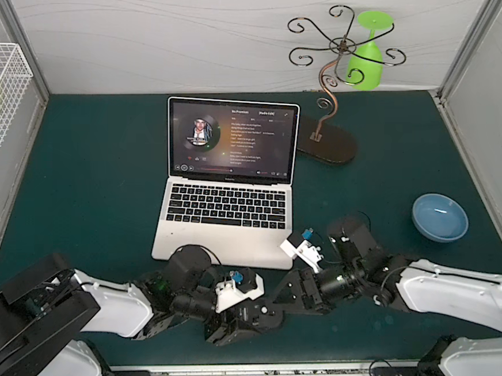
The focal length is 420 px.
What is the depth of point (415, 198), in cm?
97.5
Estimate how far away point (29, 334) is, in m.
0.444
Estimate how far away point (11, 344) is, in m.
0.435
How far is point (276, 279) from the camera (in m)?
0.732
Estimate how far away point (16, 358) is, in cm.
43.1
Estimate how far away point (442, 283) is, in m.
0.574
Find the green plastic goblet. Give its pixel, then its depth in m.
(366, 61), 0.862 m
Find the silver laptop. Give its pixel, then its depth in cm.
(231, 179), 103.4 cm
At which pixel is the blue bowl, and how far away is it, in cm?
(440, 217), 97.5 cm
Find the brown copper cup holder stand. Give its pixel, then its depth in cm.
(320, 138), 111.6 cm
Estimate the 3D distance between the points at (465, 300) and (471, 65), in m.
0.828
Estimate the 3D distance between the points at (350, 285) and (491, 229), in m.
0.472
